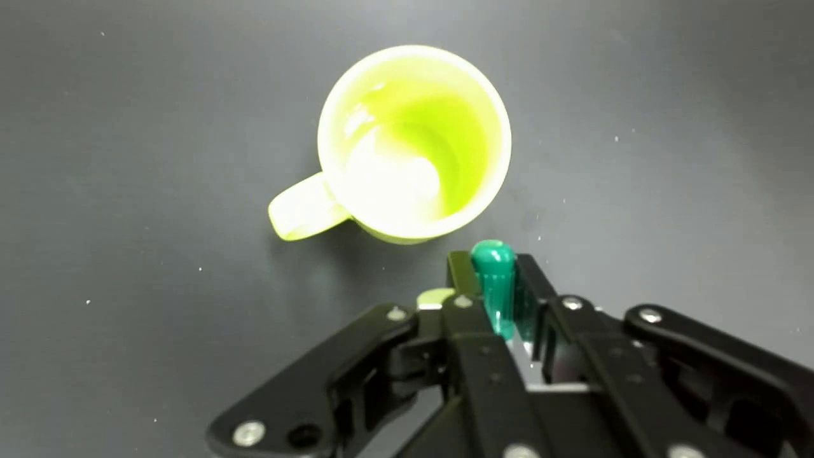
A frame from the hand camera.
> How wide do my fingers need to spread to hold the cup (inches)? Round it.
Approx. 3 in
